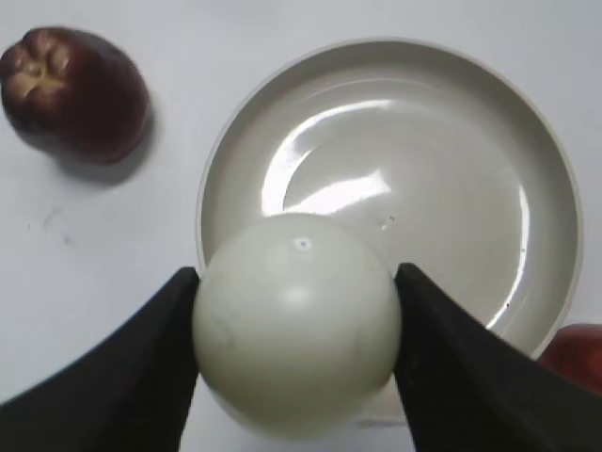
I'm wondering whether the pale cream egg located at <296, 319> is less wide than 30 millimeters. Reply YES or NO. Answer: NO
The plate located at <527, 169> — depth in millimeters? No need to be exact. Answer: approx. 260 millimeters
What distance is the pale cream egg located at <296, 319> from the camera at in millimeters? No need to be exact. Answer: approx. 92 millimeters
